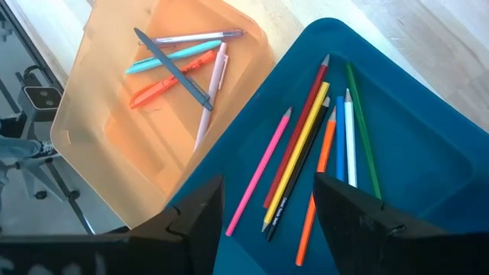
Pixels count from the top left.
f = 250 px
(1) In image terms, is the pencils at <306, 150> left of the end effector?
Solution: No
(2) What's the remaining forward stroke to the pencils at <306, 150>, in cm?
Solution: 13.6
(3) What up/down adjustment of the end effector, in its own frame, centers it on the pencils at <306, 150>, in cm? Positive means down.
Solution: 4.4
